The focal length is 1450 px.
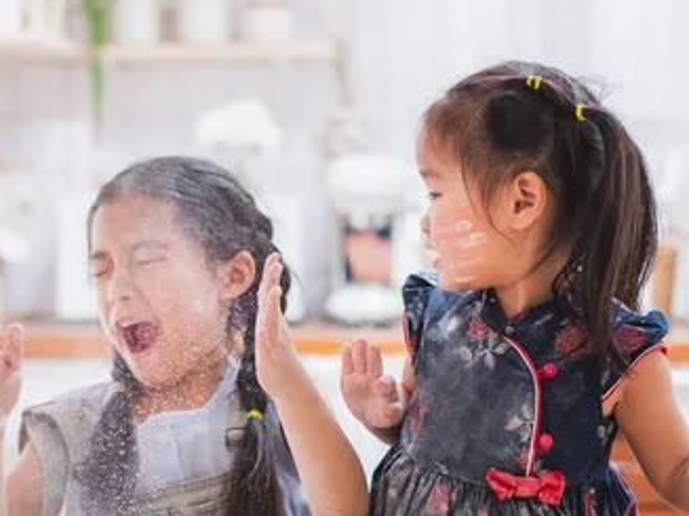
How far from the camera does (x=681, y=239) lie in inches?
95.9

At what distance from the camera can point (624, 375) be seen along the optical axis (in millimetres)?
1025

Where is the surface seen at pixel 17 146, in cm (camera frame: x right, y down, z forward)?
(-56, -19, 248)

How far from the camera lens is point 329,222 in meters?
2.48

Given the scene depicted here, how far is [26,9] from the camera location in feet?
7.57

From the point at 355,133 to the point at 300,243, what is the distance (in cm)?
26

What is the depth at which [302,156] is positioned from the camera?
8.45 ft

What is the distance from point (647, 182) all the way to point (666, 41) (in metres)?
1.50

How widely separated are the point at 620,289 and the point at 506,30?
1446 millimetres

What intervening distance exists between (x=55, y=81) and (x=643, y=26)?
1021 mm

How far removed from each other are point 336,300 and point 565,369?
1187 millimetres

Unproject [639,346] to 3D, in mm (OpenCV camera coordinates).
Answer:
(206, 62, 1023)

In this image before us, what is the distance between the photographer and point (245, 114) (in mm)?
2087

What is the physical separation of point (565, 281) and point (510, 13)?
1452 mm

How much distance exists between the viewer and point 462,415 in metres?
1.03

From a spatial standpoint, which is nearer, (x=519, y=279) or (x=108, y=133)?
(x=519, y=279)

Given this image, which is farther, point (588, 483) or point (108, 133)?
point (108, 133)

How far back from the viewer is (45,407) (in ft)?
3.15

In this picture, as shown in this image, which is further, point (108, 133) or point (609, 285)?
point (108, 133)

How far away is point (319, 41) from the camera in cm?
250

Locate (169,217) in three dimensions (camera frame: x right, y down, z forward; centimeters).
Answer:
(-11, -3, 94)
